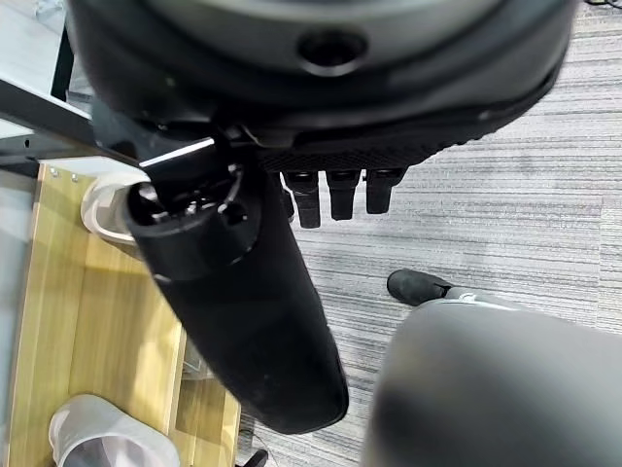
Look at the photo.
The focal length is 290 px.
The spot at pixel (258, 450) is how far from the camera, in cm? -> 64.5 cm
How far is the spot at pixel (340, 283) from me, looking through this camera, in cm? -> 62.6 cm
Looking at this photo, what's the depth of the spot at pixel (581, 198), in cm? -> 49.9 cm
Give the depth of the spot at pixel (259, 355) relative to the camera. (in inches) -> 3.0 in
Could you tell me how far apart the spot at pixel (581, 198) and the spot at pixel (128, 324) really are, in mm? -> 770 mm
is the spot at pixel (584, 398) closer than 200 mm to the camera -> Yes
